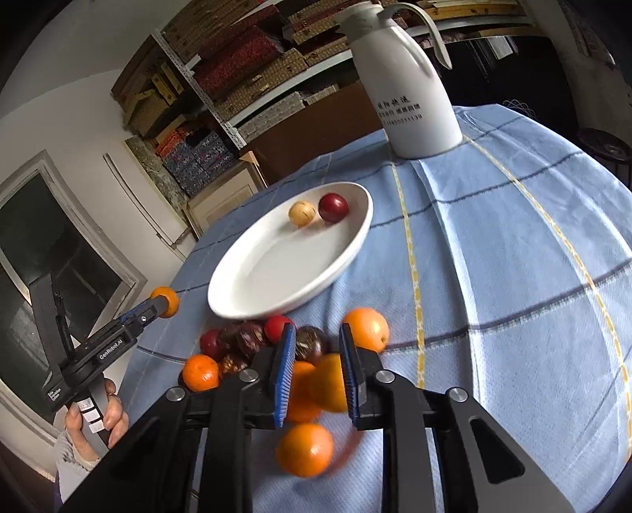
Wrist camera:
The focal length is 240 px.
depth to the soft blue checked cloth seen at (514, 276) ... 0.147 m
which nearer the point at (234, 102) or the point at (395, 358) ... the point at (395, 358)
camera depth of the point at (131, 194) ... 1.139 m
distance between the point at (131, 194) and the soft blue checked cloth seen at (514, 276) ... 1.715 m
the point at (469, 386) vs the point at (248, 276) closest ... the point at (469, 386)
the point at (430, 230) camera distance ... 0.235 m
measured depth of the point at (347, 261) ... 0.235 m
